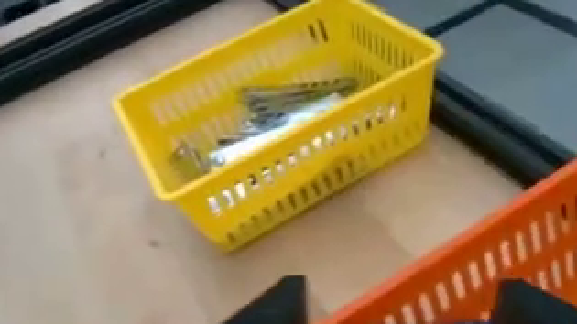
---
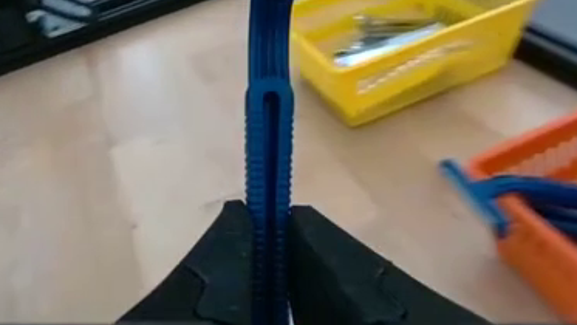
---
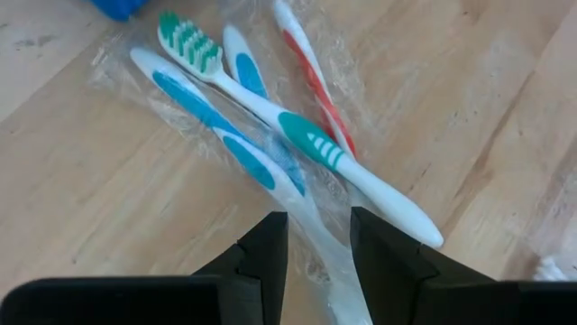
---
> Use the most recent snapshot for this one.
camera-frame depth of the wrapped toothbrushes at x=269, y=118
Approximately 5.0 inches
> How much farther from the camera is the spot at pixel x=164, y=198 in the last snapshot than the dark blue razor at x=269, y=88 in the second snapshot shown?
1.2 inches
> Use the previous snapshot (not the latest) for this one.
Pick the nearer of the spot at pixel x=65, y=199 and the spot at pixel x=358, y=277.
The spot at pixel x=358, y=277
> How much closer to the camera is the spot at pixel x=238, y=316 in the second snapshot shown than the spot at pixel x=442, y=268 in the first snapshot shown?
5.2 inches
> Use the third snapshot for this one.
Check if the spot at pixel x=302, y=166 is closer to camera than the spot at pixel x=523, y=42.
Yes
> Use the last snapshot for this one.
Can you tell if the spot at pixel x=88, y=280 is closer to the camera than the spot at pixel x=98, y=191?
Yes
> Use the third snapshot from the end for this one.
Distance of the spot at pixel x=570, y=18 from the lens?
Approximately 73.1 inches
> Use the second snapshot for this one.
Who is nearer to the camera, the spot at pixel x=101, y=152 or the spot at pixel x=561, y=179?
The spot at pixel x=561, y=179
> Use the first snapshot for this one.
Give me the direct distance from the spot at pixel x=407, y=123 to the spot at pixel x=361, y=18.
Approximately 3.0 inches
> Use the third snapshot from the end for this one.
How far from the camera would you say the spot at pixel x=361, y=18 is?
Approximately 13.6 inches
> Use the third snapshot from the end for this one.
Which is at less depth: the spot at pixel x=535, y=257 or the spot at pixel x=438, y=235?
The spot at pixel x=535, y=257
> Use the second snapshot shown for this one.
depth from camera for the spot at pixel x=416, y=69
Approximately 13.2 inches
